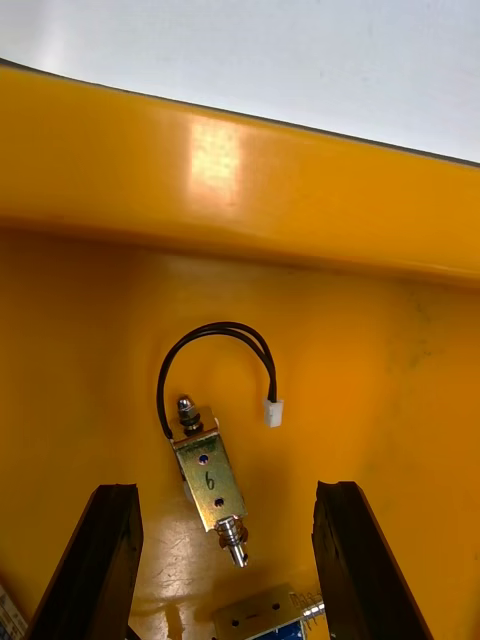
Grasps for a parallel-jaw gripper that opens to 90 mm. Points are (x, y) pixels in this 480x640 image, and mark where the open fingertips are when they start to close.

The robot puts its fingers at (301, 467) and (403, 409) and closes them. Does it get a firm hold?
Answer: No

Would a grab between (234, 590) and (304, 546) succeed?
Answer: No

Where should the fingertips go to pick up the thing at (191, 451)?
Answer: [[157, 500], [263, 447]]

